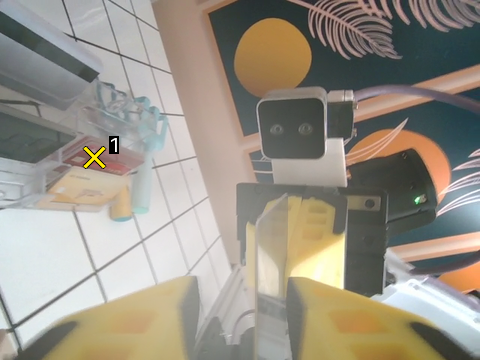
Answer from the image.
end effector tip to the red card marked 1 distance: 10.2 inches
